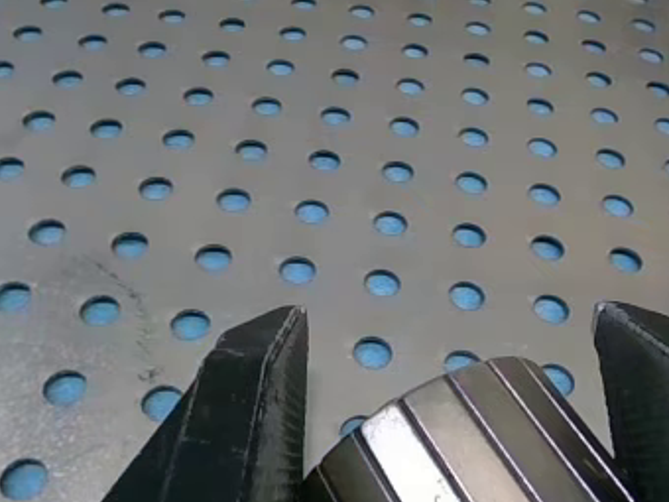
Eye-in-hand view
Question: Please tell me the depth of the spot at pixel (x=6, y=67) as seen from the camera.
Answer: About 18.2 cm from the camera.

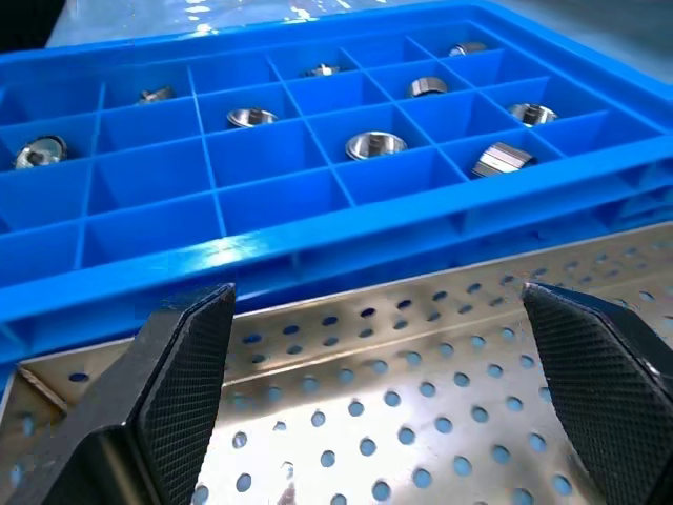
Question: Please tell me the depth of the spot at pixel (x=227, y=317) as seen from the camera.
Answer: About 9.4 cm from the camera.

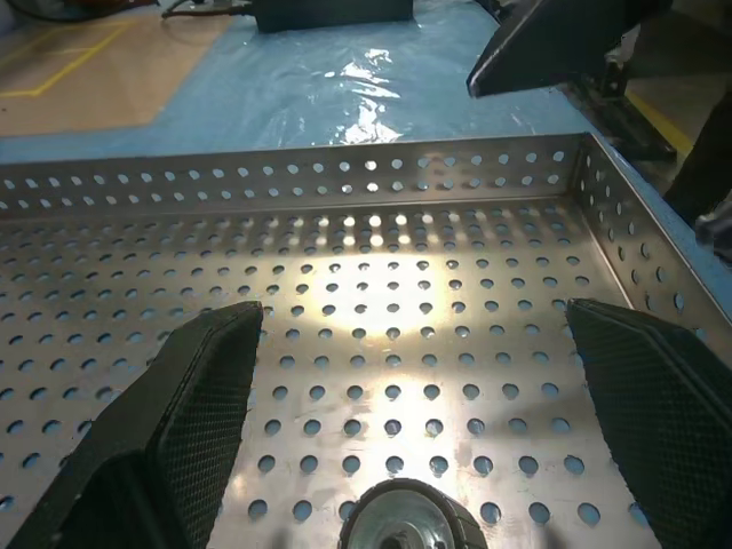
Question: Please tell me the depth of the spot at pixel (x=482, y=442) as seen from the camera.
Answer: About 15.4 cm from the camera.

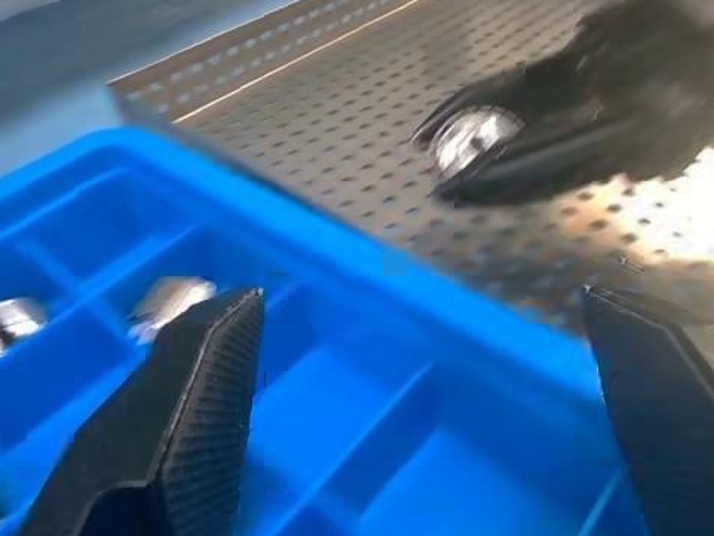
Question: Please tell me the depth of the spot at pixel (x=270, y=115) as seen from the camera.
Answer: About 36.9 cm from the camera.

